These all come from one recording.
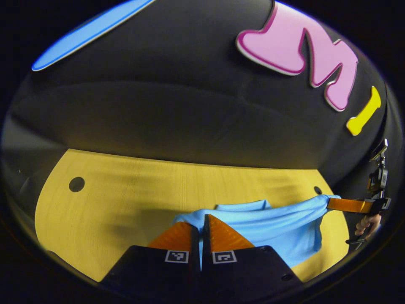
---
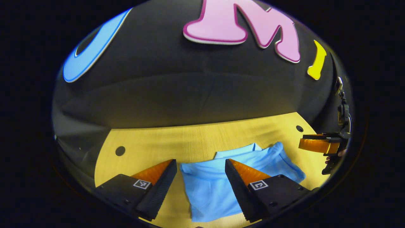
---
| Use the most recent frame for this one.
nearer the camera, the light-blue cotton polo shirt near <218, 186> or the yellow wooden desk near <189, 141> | light-blue cotton polo shirt |
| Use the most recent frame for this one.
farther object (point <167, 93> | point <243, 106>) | point <243, 106> |
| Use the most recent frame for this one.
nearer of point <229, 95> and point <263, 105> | point <229, 95> |
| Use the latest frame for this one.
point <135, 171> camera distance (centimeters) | 23.4 |
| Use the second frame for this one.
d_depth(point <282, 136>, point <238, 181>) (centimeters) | 26.1 |
